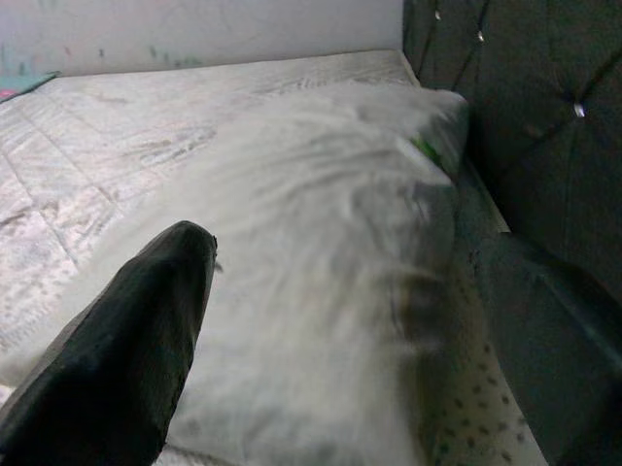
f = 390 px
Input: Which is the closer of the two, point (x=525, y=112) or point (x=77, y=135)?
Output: point (x=525, y=112)
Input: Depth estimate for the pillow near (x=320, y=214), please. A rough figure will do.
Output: 0.31 m
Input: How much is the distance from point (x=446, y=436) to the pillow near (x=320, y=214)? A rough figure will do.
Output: 0.20 m
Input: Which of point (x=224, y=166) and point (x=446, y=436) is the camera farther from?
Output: point (x=224, y=166)
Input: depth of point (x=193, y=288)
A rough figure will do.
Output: 0.08 m
